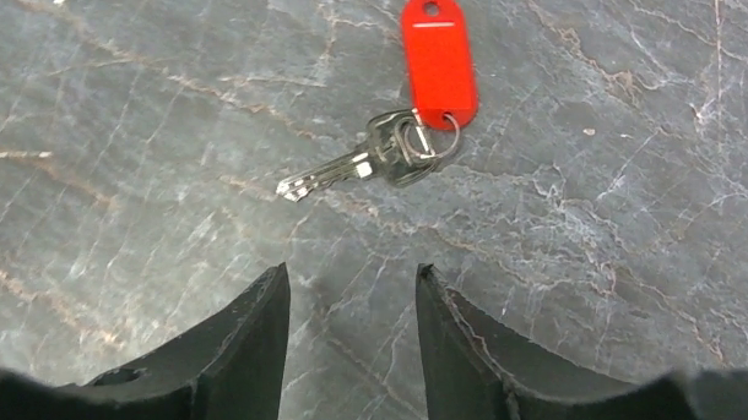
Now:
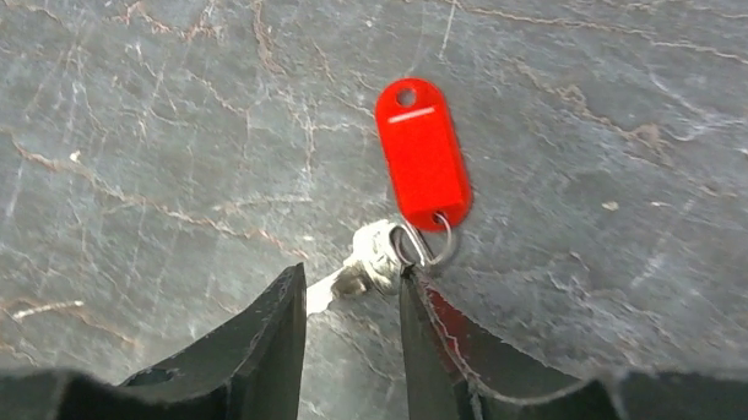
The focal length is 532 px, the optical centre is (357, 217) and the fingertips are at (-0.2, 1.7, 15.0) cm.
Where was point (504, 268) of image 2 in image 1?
[497, 171]
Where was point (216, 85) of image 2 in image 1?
out of view
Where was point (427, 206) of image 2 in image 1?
[439, 108]
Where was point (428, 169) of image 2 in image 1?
[443, 75]
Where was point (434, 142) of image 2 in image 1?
[451, 52]
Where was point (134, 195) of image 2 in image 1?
[129, 52]
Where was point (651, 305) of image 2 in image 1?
[611, 216]
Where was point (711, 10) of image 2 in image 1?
out of view
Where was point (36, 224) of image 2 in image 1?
out of view
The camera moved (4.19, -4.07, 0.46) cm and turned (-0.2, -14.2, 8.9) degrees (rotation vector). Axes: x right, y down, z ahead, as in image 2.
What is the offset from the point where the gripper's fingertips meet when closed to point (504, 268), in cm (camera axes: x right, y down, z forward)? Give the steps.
In image 1: (497, 171)
Lens distortion: small
Without the rotation = (497, 171) rotated by (0.2, 14.2, -8.9) degrees = (640, 130)
Parallax in y = 130 - 268 = -138 px
Pixels from centre = 130 - 217 = -87 px
Depth = (focal length × move down - pixels from centre × move ahead) / parallax = (532 × (-4.07) - (-87) × 0.46) / (-138) = (-2165.24 - (-40.02)) / (-138) = -2125.22 / (-138) = 15.4 cm
Right of the camera = (x - centre x) × depth / focal length = (504 - 357) × 15.4 / 532 = 4.3 cm
Down from the camera = (y - centre y) × depth / focal length = (268 - 217) × 15.4 / 532 = 1.5 cm
From the fingertips = (right, down, depth) - fingertips = (4.3, 1.5, 15.4) - (-0.2, 1.7, 15.0) = (4.5, -0.2, 0.4) cm
Between the fingers? maybe
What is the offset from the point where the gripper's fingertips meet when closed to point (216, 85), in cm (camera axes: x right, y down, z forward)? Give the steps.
In image 1: out of view, so can't triangulate
Estimated depth ≈ 18.9 cm
Right of the camera = (x - centre x) × depth / focal length = (216 - 357) × 18.9 / 532 = -5.0 cm
Down from the camera = (y - centre y) × depth / focal length = (85 - 217) × 18.9 / 532 = -4.7 cm
From the fingertips = (right, down, depth) - fingertips = (-5.0, -4.7, 18.9) - (-0.2, 1.7, 15.0) = (-4.8, -6.4, 3.9) cm
Between the fingers? no
